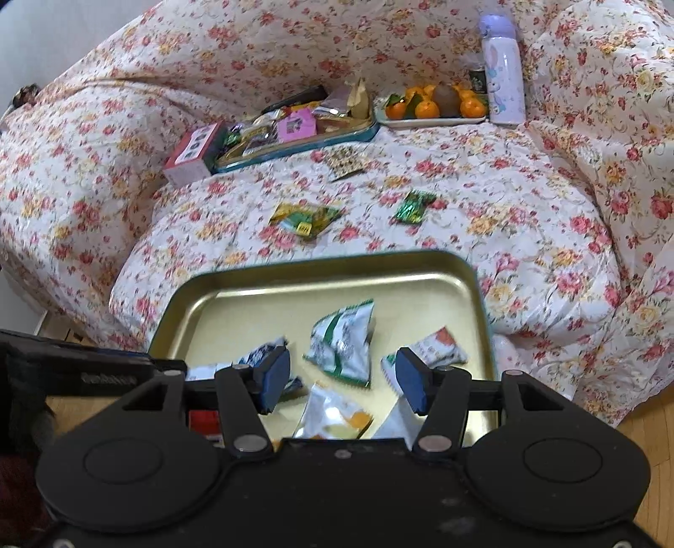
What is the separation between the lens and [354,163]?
1.408 ft

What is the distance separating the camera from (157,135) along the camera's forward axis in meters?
0.522

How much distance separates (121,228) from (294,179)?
13.25 inches

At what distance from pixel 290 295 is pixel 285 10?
50.1 centimetres

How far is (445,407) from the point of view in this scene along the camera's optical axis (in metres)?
0.069

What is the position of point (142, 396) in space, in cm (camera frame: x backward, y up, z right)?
(-6.8, -3.3, -5.5)

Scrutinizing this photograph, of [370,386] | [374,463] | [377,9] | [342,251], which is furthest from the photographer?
[377,9]

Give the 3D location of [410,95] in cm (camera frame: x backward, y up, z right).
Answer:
(-50.8, 33.6, 12.3)

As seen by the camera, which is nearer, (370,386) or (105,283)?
(370,386)

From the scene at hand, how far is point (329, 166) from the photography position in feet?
1.483

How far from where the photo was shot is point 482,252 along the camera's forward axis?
289 mm

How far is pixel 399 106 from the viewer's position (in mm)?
472

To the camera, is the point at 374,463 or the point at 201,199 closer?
the point at 374,463

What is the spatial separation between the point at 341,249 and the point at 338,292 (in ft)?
0.196

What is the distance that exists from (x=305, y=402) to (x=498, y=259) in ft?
0.721

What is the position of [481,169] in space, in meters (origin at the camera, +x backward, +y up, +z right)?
(-0.371, 0.141, 0.180)

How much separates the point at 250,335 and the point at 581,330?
0.319 meters

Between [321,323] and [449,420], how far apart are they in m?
0.200

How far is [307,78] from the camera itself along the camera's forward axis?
1.803ft

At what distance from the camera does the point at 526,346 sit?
0.254 metres

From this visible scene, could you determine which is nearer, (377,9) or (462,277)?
(462,277)

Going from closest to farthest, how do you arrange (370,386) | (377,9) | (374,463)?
(374,463) < (370,386) < (377,9)

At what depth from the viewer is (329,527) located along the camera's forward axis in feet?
0.120
